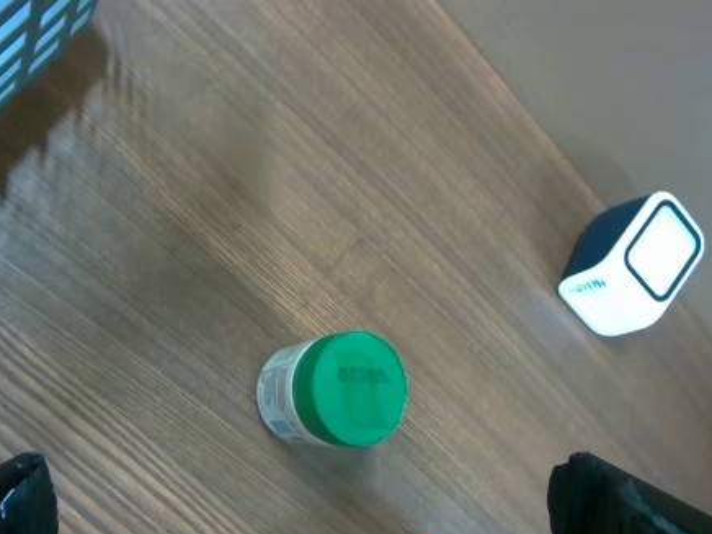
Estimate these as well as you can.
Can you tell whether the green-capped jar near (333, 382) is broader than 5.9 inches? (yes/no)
No.

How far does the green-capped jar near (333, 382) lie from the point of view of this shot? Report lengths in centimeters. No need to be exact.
~30 centimeters.

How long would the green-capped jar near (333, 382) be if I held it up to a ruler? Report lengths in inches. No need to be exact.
~4 inches.

